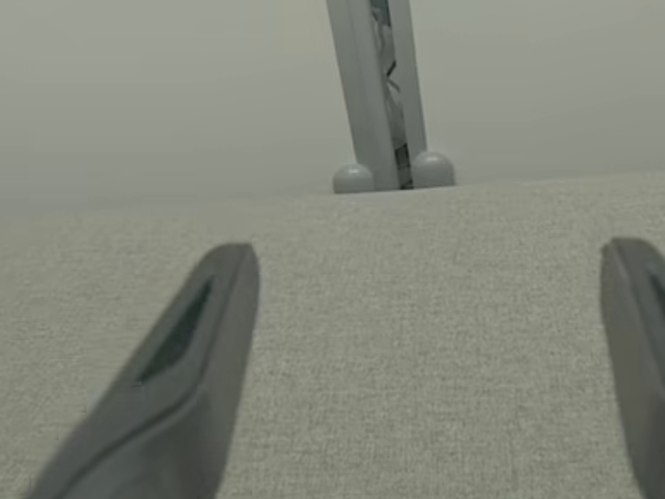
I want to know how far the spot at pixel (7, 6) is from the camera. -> 76.7 centimeters
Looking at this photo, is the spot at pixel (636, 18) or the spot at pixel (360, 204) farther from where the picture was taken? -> the spot at pixel (636, 18)
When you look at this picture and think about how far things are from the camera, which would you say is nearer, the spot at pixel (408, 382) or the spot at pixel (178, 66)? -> the spot at pixel (408, 382)
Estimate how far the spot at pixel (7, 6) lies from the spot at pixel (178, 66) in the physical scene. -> 15.6 centimeters
